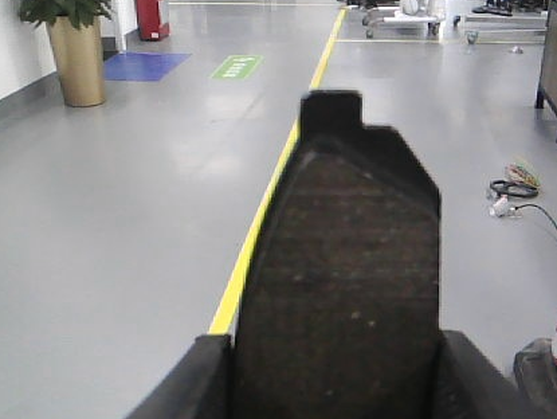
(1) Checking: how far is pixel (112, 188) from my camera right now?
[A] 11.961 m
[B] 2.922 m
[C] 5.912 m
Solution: [B] 2.922 m
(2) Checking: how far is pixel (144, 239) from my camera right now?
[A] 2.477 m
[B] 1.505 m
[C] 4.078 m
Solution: [A] 2.477 m
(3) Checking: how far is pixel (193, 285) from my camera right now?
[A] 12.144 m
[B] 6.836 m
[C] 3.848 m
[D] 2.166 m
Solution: [D] 2.166 m
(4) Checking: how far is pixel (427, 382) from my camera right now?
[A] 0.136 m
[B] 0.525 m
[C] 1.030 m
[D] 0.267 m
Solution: [A] 0.136 m
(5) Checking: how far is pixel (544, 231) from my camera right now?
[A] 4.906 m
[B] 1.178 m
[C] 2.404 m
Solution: [C] 2.404 m
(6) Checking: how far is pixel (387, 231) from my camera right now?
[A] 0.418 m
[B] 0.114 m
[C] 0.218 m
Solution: [B] 0.114 m
